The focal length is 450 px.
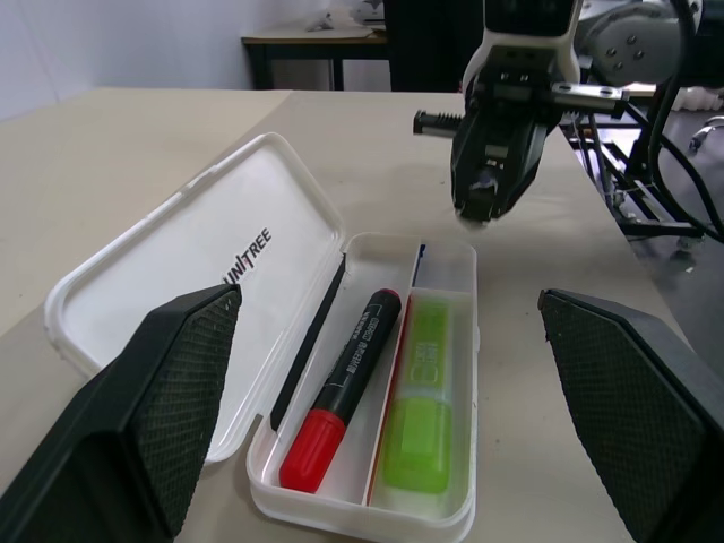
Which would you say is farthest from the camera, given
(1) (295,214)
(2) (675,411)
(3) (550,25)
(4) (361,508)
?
(1) (295,214)

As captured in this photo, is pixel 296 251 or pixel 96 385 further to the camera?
pixel 296 251

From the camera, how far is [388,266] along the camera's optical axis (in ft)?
1.00

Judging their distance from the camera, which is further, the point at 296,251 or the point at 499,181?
the point at 296,251

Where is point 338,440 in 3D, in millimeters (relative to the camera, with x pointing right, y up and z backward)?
(-10, -72, -192)

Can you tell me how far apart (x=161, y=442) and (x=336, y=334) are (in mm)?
192

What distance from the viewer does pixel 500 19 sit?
0.23 metres

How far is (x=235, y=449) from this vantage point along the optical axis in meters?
0.19

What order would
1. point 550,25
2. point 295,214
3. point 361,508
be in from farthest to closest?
1. point 295,214
2. point 550,25
3. point 361,508

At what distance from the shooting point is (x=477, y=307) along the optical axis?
26.8 cm

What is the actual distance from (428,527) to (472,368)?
86mm

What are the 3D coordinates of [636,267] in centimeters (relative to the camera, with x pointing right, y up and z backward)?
(18.4, 0.4, -29.6)

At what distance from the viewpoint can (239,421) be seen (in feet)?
0.67

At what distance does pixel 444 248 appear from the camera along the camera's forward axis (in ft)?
1.02

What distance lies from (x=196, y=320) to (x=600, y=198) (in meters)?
0.40

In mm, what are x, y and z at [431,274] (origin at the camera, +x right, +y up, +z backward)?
(46, 0, -293)

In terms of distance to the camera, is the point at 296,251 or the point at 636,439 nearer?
the point at 636,439

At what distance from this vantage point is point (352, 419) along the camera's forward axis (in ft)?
0.68

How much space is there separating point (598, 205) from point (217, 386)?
1.233 feet

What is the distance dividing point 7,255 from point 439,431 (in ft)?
1.19

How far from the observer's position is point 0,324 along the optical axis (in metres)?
0.28

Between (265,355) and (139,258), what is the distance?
8.0 centimetres

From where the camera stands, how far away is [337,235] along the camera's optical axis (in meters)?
0.33
